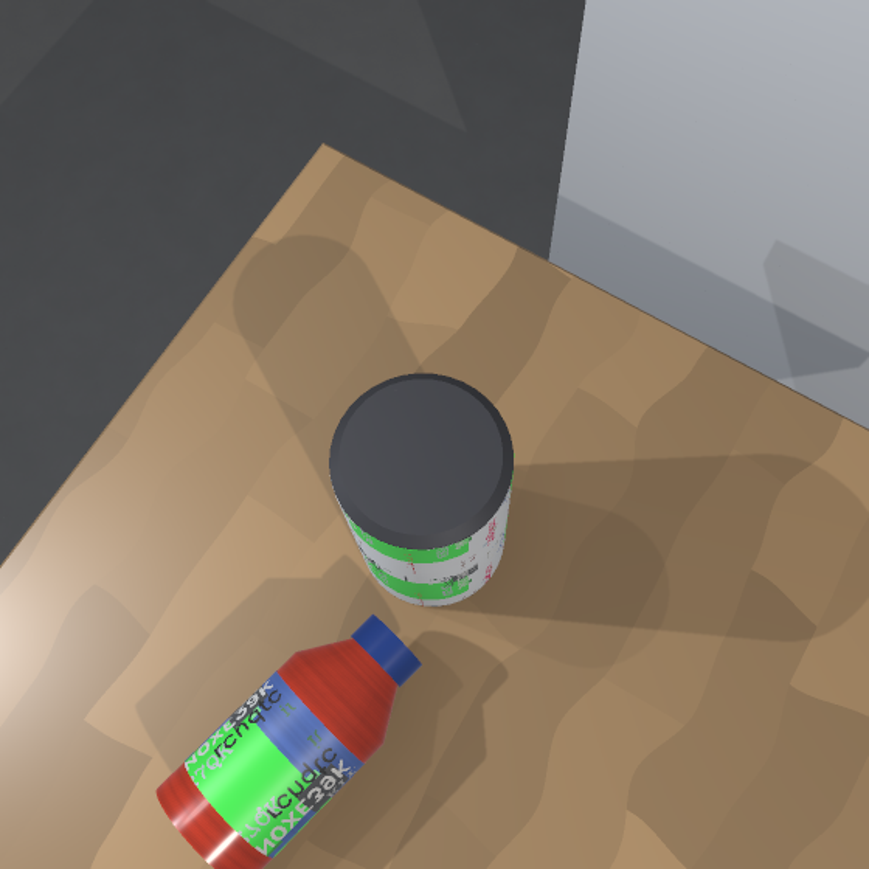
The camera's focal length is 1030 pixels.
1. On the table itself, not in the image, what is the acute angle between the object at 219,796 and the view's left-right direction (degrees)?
Roughly 45 degrees.
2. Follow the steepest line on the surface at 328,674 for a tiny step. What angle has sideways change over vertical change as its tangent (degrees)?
Roughly 56 degrees.
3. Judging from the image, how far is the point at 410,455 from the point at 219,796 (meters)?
Roughly 0.15 m.
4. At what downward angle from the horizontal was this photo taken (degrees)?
Roughly 71 degrees.
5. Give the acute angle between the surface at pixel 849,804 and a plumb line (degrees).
Roughly 90 degrees.
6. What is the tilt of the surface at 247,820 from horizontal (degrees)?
Roughly 26 degrees.
